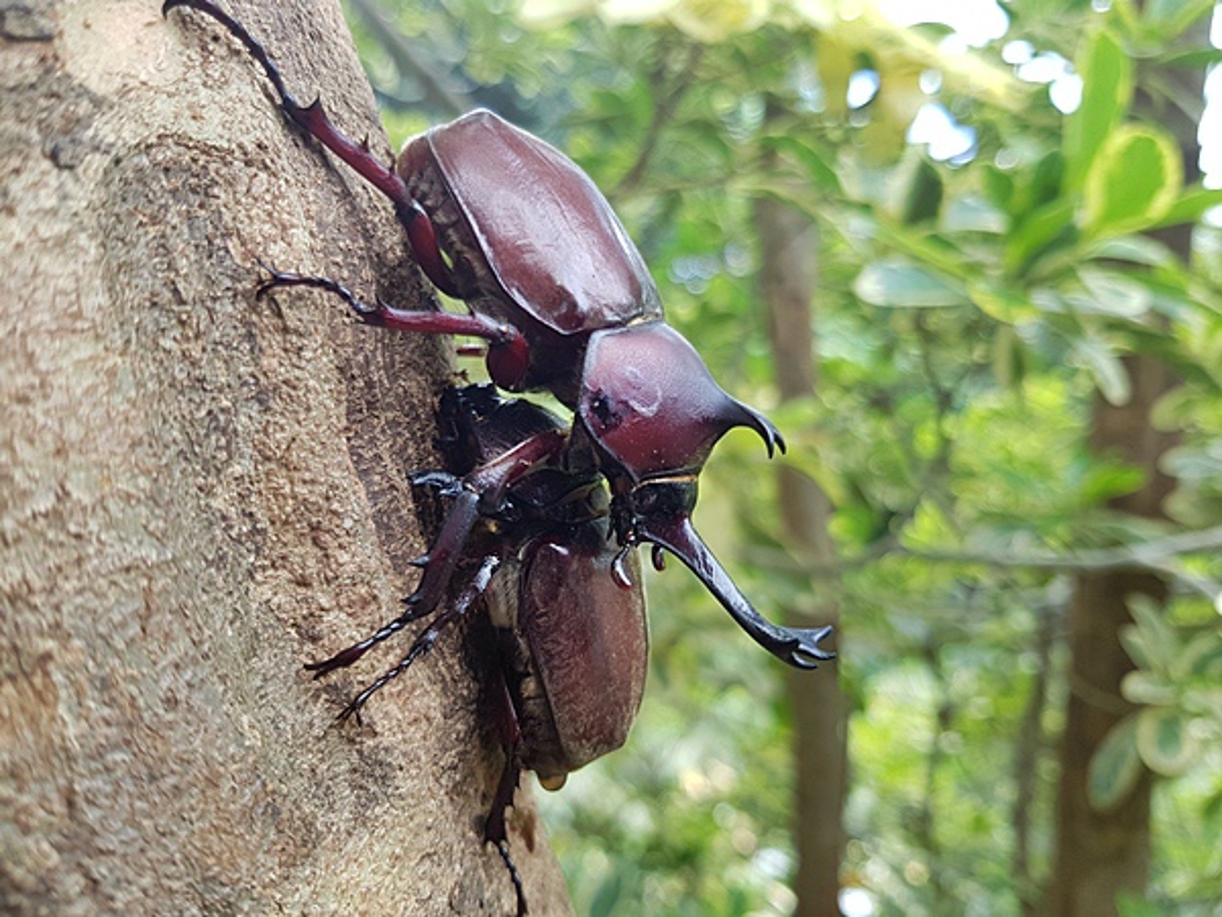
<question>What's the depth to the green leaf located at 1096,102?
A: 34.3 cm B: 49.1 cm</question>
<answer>B</answer>
